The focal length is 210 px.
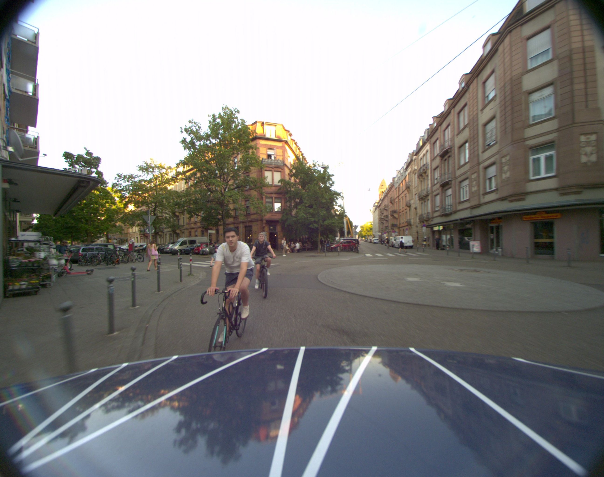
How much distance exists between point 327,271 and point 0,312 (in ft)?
32.8

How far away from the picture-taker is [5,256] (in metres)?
5.57

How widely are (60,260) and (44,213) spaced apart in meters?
9.54

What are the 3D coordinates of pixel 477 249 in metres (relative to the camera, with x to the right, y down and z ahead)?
(14.34, 0.67, 17.49)

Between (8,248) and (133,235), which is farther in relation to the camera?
(133,235)

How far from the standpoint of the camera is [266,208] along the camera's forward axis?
24164 millimetres

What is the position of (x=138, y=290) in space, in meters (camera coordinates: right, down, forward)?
(-5.61, 1.67, 7.23)

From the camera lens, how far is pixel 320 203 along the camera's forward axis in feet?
75.8

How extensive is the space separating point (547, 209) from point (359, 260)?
11.0 meters

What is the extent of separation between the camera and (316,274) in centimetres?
982

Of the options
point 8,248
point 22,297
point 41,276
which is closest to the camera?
point 22,297

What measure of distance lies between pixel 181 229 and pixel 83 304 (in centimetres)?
4329

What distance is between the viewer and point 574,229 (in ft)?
39.3

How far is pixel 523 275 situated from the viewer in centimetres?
859

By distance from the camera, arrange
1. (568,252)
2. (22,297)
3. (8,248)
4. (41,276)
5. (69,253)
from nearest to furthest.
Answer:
(22,297), (8,248), (41,276), (69,253), (568,252)

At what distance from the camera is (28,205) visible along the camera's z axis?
10208 mm

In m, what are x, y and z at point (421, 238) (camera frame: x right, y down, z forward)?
(19.27, -0.40, 34.63)

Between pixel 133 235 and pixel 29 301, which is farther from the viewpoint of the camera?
pixel 133 235

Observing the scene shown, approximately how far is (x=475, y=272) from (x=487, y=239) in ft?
39.9

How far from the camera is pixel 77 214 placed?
23.2 meters

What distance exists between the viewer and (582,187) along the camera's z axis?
1182 centimetres

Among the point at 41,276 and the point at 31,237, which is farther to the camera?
the point at 41,276

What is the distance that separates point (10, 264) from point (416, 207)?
136ft
